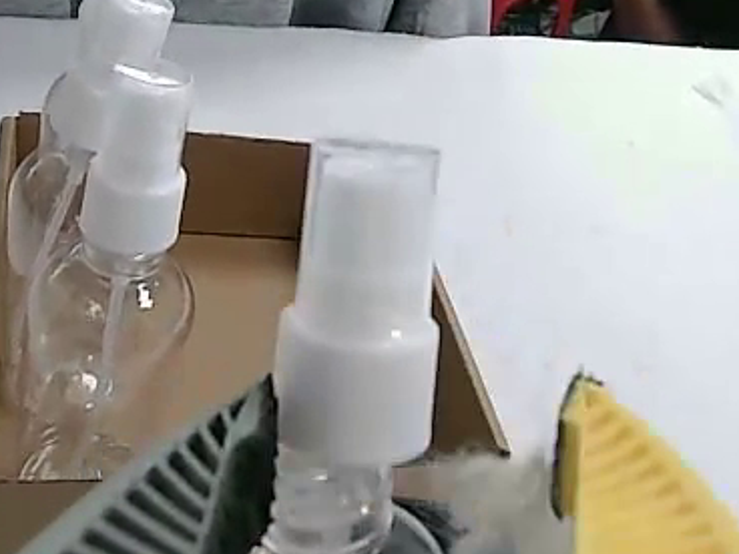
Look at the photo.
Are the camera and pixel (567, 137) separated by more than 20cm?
Yes.
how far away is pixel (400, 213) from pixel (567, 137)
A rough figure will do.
42cm.
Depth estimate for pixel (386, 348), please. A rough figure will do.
11cm.
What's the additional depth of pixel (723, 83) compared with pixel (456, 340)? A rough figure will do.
30cm.
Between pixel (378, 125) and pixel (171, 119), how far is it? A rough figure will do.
27cm.
